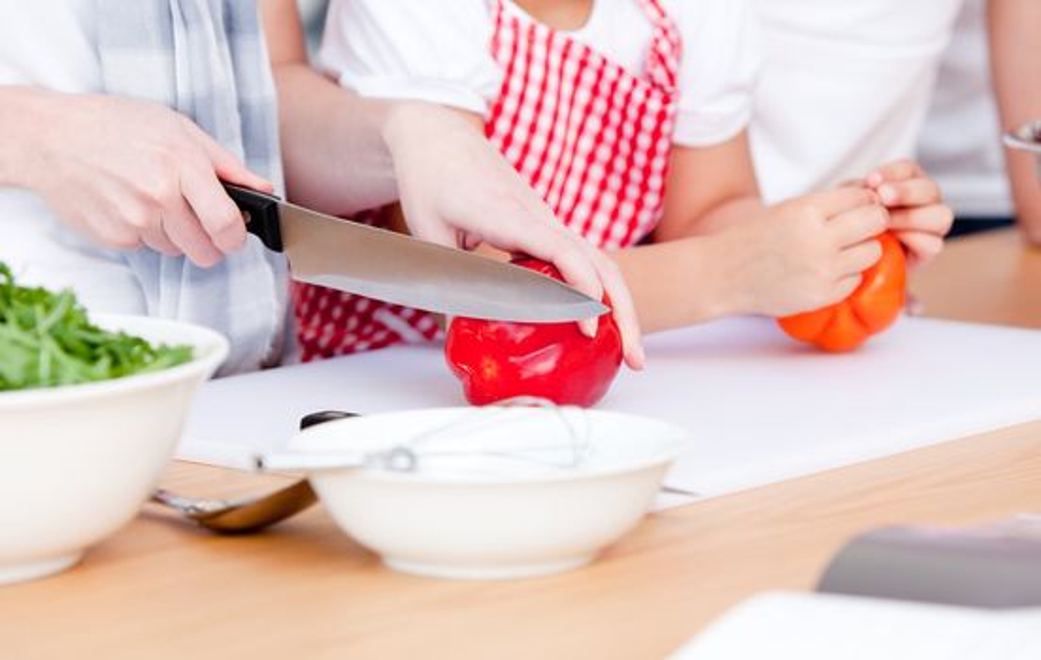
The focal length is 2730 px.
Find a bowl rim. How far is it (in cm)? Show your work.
Pixel: (429, 479)
Opposite edges: (289, 449), (685, 445)
Size in pixels = √((685 − 289)² + (449 − 445)²) = 396 px
True size ≈ 16.7 cm
Distance = focal length × true size / size in pixels = 2730 × 16.7 / 396 = 115.1 cm
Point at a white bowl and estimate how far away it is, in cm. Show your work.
Pixel: (495, 491)
Opposite edges: (321, 498), (660, 483)
Size in pixels = √((660 − 321)² + (498 − 483)²) = 339 px
True size ≈ 14.1 cm
Distance = focal length × true size / size in pixels = 2730 × 14.1 / 339 = 113.5 cm
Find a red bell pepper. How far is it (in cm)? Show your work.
Pixel: (534, 357)
Opposite edges: (446, 353), (621, 361)
Size in pixels = √((621 − 446)² + (361 − 353)²) = 175 px
True size ≈ 9.2 cm
Distance = focal length × true size / size in pixels = 2730 × 9.2 / 175 = 143.5 cm
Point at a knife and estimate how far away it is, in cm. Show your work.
Pixel: (406, 266)
Opposite edges: (229, 195), (606, 312)
Size in pixels = √((606 − 229)² + (312 − 195)²) = 395 px
True size ≈ 19.8 cm
Distance = focal length × true size / size in pixels = 2730 × 19.8 / 395 = 136.8 cm
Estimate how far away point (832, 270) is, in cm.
160.2
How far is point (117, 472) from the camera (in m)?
1.136
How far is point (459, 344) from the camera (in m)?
1.455
